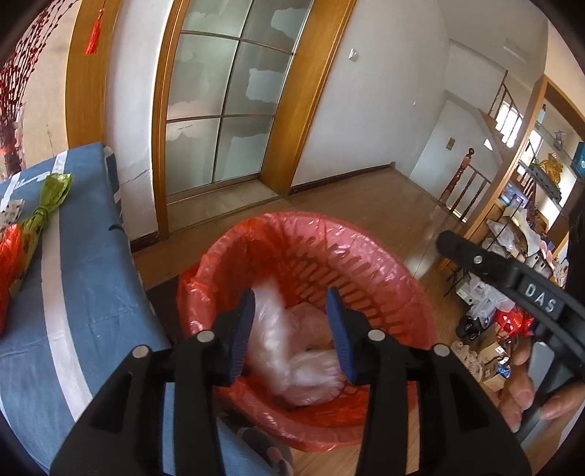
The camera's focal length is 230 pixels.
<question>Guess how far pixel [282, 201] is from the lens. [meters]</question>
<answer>about 1.717 m</answer>
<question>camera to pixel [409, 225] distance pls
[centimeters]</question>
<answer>about 214.6 cm</answer>
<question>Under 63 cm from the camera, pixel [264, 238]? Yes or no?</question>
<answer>yes</answer>
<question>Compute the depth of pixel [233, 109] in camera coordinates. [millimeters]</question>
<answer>about 1213 mm</answer>
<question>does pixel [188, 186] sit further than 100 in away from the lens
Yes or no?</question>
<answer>no</answer>
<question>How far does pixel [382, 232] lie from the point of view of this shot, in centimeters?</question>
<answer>about 184.2 cm</answer>
